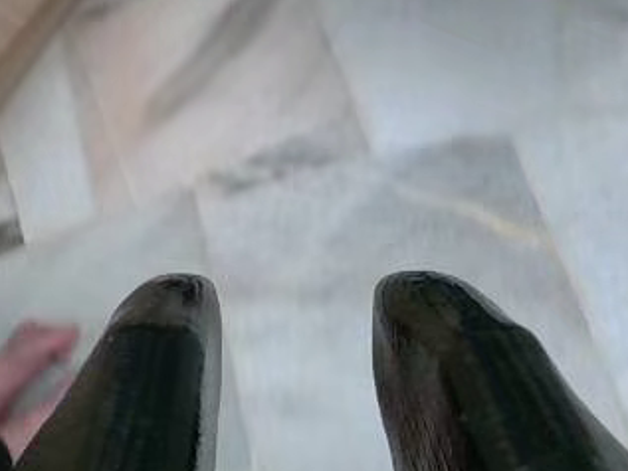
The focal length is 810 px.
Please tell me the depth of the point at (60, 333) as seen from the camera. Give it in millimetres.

880 millimetres

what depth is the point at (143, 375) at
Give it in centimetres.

6.9 centimetres

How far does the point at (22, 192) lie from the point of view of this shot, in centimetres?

97.6 centimetres

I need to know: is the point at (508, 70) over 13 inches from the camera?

yes

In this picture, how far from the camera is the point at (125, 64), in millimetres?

978 millimetres

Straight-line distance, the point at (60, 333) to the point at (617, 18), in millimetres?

662 millimetres

